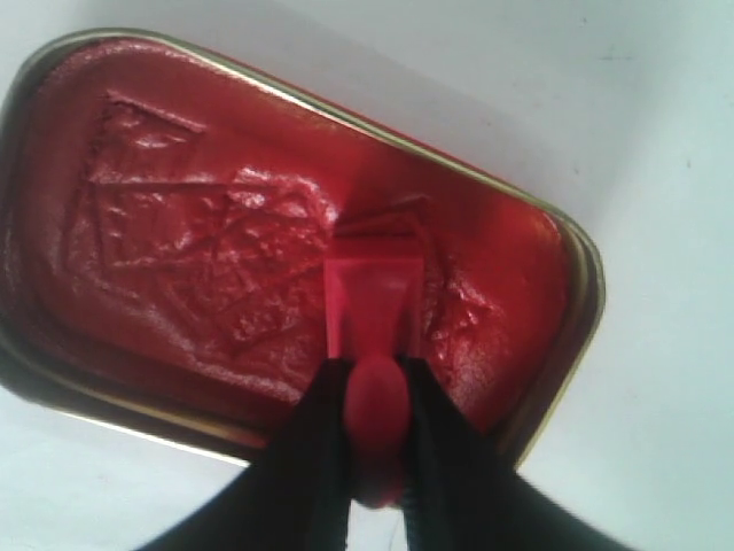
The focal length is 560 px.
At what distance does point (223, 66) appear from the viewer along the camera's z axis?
0.393ft

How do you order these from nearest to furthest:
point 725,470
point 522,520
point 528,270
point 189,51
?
point 522,520, point 189,51, point 528,270, point 725,470

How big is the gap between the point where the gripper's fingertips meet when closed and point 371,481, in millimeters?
25

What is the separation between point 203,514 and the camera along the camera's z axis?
2.59 inches

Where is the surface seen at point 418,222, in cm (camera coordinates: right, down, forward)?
(1.3, -0.7, 13.7)

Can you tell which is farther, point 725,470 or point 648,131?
point 725,470

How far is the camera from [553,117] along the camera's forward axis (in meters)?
0.145

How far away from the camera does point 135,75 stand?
11.9 centimetres

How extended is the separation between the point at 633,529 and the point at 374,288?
13.5cm

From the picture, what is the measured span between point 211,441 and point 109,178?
0.214 ft

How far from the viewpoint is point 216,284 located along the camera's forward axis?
135 mm

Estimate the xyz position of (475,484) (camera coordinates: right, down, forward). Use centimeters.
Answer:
(1.4, 3.0, 7.2)

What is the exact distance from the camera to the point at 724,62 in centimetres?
14.7

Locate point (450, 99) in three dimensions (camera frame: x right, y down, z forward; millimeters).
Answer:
(21, -37, 140)

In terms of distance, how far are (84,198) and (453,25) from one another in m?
0.094

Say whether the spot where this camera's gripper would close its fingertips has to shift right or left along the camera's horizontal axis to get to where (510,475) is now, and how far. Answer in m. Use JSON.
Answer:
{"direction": "right", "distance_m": 0.018}

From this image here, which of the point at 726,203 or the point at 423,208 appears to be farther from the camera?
the point at 726,203

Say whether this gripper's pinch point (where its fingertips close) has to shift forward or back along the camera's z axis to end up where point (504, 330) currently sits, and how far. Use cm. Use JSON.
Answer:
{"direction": "forward", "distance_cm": 2.8}

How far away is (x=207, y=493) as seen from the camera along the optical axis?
0.530 ft

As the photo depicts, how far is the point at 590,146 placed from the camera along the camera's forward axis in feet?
0.485

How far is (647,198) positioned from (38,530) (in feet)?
0.628

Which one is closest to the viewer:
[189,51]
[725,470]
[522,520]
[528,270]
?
[522,520]

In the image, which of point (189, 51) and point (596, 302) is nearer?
point (189, 51)

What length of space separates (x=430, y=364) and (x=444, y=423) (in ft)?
0.195

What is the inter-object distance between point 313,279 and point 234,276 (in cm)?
1.9

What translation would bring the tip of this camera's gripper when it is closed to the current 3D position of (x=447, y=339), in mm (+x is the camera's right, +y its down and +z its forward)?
(20, -9, 27)

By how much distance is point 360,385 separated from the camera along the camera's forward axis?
0.099 m
